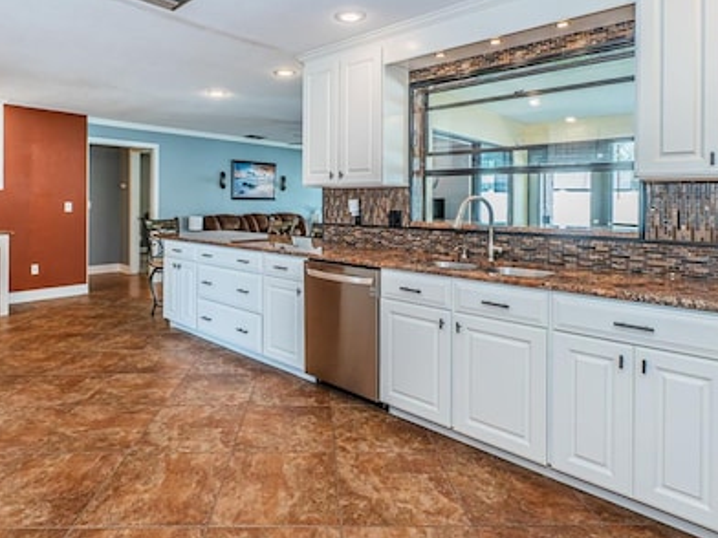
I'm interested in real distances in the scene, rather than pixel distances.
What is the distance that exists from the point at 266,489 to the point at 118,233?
7203 millimetres

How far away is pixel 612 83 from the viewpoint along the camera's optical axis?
2697 millimetres

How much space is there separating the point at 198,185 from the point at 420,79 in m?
5.36

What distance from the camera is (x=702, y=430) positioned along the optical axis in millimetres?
1877

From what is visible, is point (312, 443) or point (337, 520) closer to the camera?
point (337, 520)

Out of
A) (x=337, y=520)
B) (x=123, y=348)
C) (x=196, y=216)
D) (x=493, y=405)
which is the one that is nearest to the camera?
(x=337, y=520)

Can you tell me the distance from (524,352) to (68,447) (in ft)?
7.13

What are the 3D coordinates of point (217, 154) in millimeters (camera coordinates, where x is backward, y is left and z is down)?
(-8198, 2345, -1886)

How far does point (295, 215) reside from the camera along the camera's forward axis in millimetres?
9400

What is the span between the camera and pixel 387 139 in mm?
3445

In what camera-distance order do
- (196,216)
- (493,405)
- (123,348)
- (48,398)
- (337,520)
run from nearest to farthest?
(337,520) → (493,405) → (48,398) → (123,348) → (196,216)

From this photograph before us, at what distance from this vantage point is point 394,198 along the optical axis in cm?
368

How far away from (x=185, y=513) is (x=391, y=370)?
4.18 ft

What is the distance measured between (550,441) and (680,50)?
1.74 metres

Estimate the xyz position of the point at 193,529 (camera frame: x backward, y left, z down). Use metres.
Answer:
(-1.90, 0.61, 0.94)

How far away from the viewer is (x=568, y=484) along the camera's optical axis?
7.51 ft

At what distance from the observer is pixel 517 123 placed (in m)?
3.10

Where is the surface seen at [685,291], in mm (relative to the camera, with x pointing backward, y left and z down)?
(-2035, -1214, 78)

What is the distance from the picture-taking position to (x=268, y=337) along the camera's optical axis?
3.67 meters

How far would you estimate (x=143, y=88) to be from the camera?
4.84 m

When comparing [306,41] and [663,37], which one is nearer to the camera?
[663,37]

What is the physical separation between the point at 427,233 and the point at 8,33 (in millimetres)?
3129

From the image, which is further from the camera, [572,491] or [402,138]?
[402,138]
